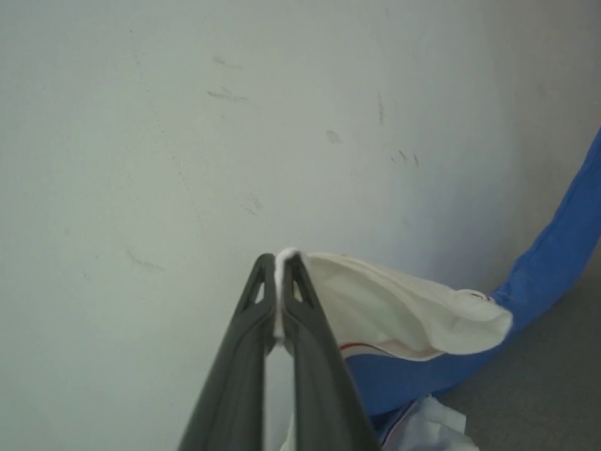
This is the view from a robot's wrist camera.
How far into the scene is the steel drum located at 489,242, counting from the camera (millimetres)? Can't see any steel drum.
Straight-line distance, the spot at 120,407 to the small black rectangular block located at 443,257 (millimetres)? Not in view.
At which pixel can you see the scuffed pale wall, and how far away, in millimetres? 141,126, 225mm
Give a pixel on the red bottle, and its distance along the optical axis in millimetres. No red bottle visible.
